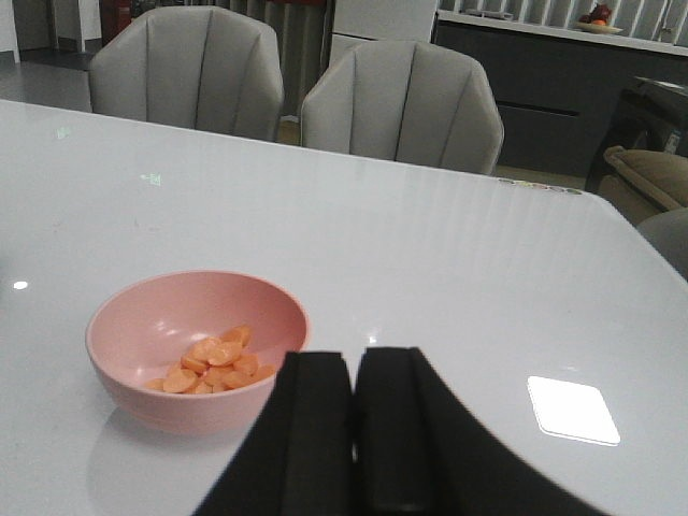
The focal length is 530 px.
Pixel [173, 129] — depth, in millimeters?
915 millimeters
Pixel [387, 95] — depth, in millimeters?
1300 millimeters
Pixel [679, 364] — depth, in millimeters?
473 millimeters
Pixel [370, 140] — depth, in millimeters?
1320 millimeters
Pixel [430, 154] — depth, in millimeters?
1301 millimeters
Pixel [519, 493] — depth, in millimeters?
70 millimeters
